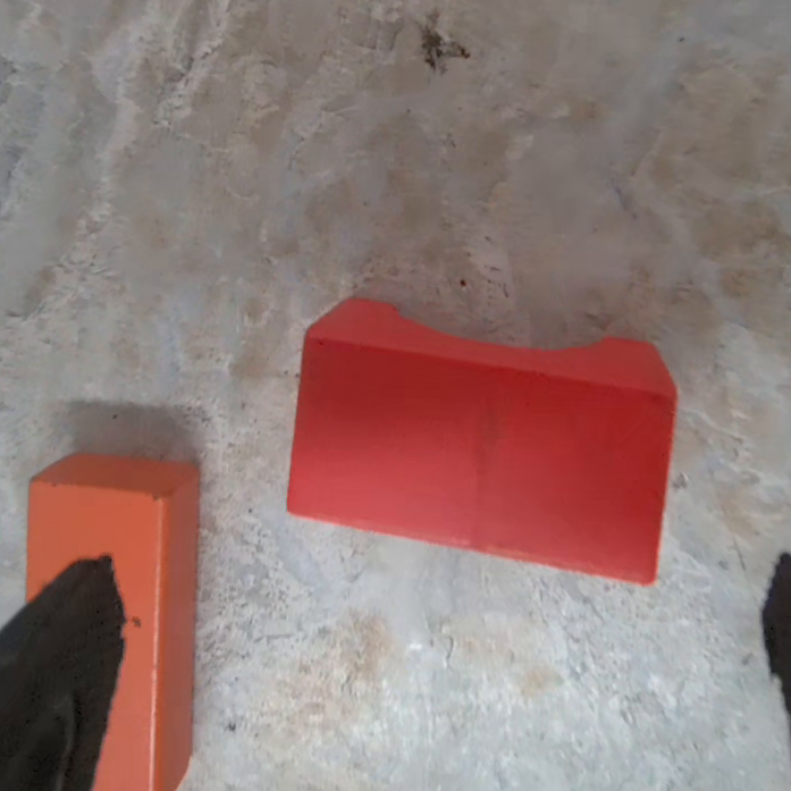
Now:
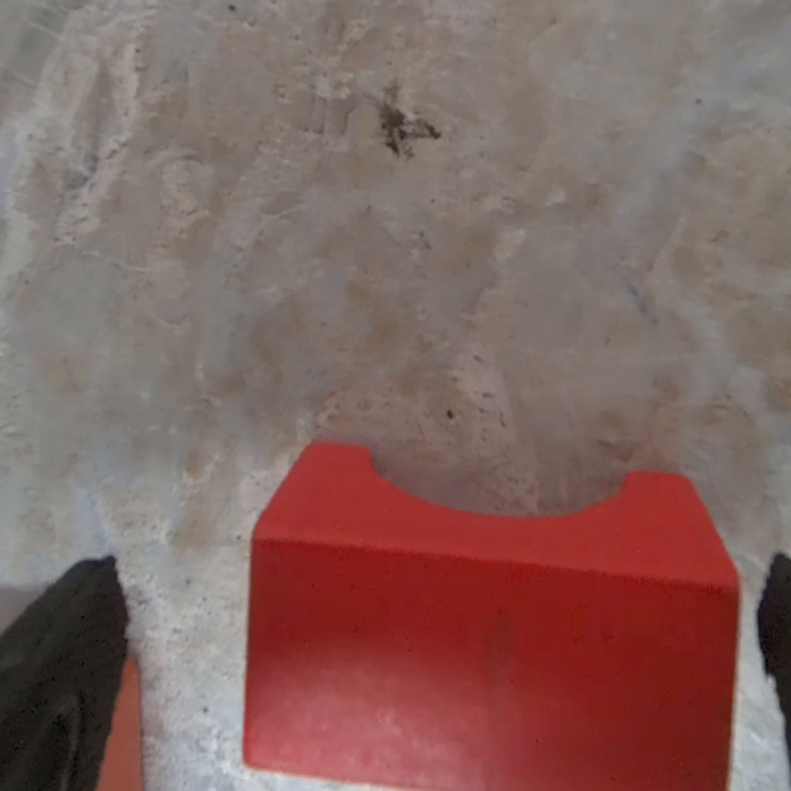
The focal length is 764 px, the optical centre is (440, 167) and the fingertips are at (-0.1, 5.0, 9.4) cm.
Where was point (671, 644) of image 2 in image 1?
[624, 437]
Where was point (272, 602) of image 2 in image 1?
[313, 392]
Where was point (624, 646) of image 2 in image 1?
[589, 439]
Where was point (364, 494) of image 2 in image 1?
[390, 321]
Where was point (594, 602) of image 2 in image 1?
[564, 406]
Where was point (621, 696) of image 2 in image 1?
[582, 480]
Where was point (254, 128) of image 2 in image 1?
[320, 41]
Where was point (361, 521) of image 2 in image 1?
[386, 333]
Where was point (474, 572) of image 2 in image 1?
[472, 379]
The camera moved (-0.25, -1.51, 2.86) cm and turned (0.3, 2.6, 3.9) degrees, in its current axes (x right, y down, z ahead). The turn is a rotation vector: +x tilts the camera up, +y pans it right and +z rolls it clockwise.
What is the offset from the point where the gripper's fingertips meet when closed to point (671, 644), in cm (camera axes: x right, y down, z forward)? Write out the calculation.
Match in image 1: (624, 437)
Lens distortion: small
Without the rotation = (624, 437) rotated by (-0.3, -2.6, -3.9) degrees = (606, 427)
Disparity in y = 427 - 644 = -217 px
Pixels from centre = 427 - 167 = 260 px
Depth = (focal length × move down - pixels from centre × move ahead) / disparity = (764 × (-1.51) - 260 × 2.86) / (-217) = (-1153.64 - 743.6) / (-217) = -1897.24 / (-217) = 8.7 cm
Right of the camera ≈ 2.6 cm
Down from the camera ≈ 5.1 cm
From the fingertips = (right, down, depth) - fingertips = (2.6, 5.1, 8.7) - (-0.1, 5.0, 9.4) = (2.7, 0.1, -0.7) cm
Would the fingertips close on that exact spot? maybe
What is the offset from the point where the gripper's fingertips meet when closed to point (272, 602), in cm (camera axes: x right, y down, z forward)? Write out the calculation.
Match in image 1: (313, 392)
Lens distortion: small
Without the rotation = (313, 392) rotated by (-0.3, -2.6, -3.9) degrees = (293, 408)
Disparity in y = 408 - 602 = -194 px
Pixels from centre = 408 - 167 = 241 px
Depth = (focal length × move down - pixels from centre × move ahead) / disparity = (764 × (-1.51) - 241 × 2.86) / (-194) = (-1153.64 - 689.26) / (-194) = -1842.9 / (-194) = 9.5 cm
Right of the camera ≈ -2.1 cm
Down from the camera ≈ 5.0 cm
From the fingertips = (right, down, depth) - fingertips = (-2.1, 5.0, 9.5) - (-0.1, 5.0, 9.4) = (-2.0, 0.0, 0.1) cm
Would the fingertips close on that exact spot? yes
